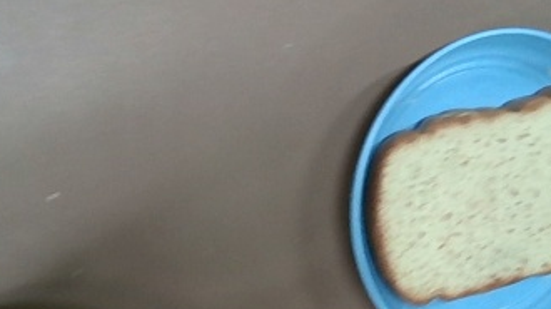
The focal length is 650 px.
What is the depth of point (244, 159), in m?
0.36
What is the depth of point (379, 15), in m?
0.37
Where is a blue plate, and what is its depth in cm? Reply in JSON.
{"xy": [485, 70], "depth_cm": 39.0}
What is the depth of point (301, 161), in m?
0.37
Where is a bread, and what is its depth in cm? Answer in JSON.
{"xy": [473, 196], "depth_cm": 37.9}
